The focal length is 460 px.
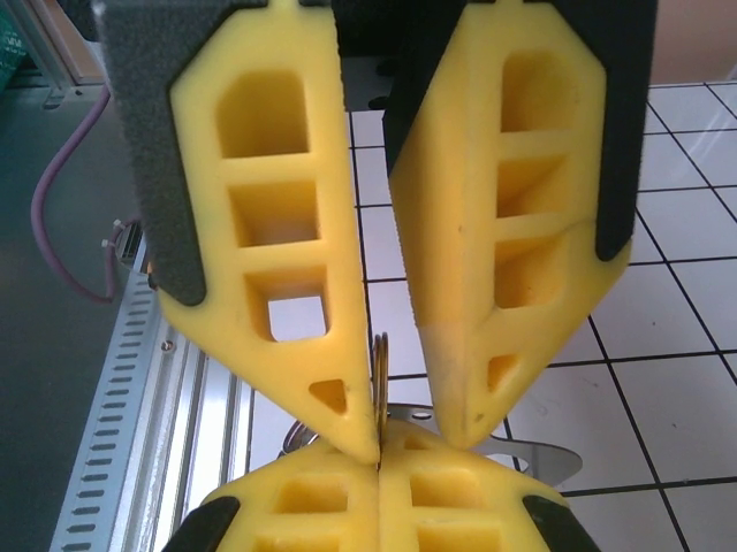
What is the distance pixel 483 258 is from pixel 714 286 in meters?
0.483

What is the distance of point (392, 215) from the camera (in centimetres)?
48.4

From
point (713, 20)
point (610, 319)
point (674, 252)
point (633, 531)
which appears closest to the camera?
point (633, 531)

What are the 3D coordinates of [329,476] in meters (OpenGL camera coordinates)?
(-0.006, -0.030, -0.070)

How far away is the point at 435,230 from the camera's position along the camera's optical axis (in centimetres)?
7.5

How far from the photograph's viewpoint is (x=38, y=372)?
1.245ft

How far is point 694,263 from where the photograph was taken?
1.464ft

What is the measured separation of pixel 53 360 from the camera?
1.266ft

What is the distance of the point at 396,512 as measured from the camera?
60mm

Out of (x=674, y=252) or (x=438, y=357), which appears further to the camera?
(x=674, y=252)

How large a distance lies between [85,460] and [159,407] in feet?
0.200

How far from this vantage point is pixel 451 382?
0.238ft

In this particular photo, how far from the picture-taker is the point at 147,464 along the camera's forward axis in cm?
33.6

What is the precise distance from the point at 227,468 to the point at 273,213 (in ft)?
1.050

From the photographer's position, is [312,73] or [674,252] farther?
[674,252]

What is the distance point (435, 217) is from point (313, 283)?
0.023 m

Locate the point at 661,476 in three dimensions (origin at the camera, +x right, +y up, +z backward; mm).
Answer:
(216, -144, -331)
